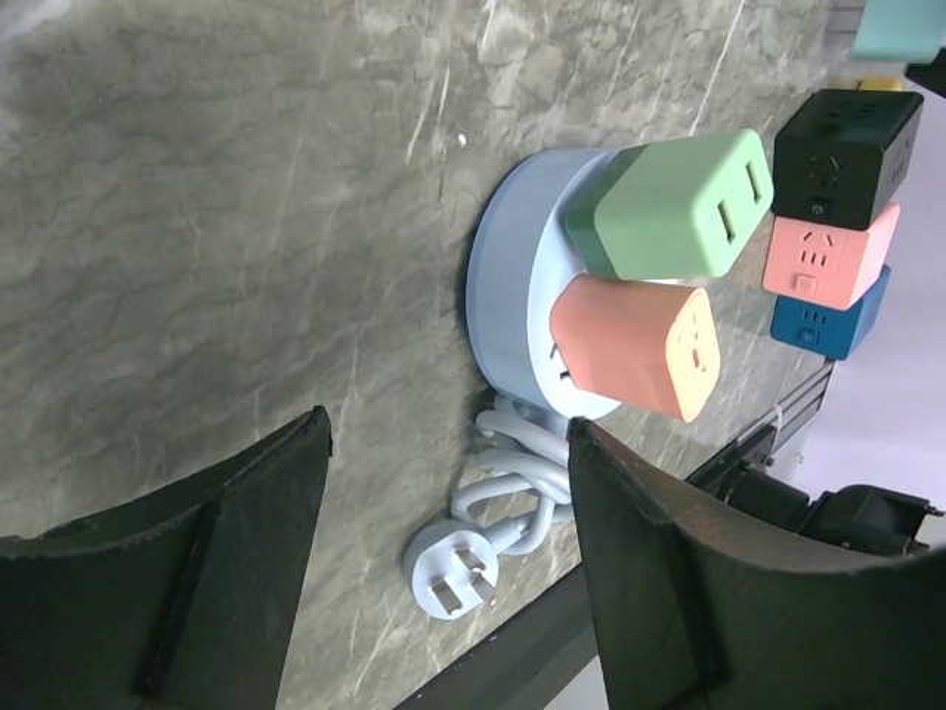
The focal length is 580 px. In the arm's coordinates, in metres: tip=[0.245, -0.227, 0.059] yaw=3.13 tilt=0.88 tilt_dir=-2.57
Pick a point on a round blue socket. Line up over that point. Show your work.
Round blue socket: at (509, 280)
Where the gripper would land: (341, 367)
Offset right in the picture ≈ 0.049 m
Offset up in the picture ≈ 0.024 m
Picture right, in the arm's axes = (cos(yaw), sin(yaw)) = (cos(3.13), sin(3.13)) = (-1.000, 0.012)
Picture up, in the arm's axes = (-sin(yaw), cos(yaw)) = (-0.012, -1.000)
Move = offset right · picture right + offset up · picture up = 0.049 · (-1.000, 0.012) + 0.024 · (-0.012, -1.000) = (-0.049, -0.023) m
Goal = tip + move = (0.245, -0.227) + (-0.049, -0.023) = (0.196, -0.250) m
Length of the move = √((-0.049)² + (-0.023)²) = 0.054 m
Lined up already (within 0.02 m)? 0.054 ≥ 0.02, so no
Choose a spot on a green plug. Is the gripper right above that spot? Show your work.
Green plug: at (673, 206)
Where the gripper would land: (341, 367)
Offset right in the picture ≈ 0.057 m
Offset up in the picture ≈ 0.052 m
Picture right, in the arm's axes = (cos(yaw), sin(yaw)) = (cos(3.13), sin(3.13)) = (-1.000, 0.012)
Picture up, in the arm's axes = (-sin(yaw), cos(yaw)) = (-0.012, -1.000)
Move = offset right · picture right + offset up · picture up = 0.057 · (-1.000, 0.012) + 0.052 · (-0.012, -1.000) = (-0.058, -0.051) m
Goal = tip + move = (0.245, -0.227) + (-0.058, -0.051) = (0.187, -0.278) m
Length of the move = √((-0.058)² + (-0.051)²) = 0.077 m
Lined up (within 0.02 m)? 0.077 ≥ 0.02, so no
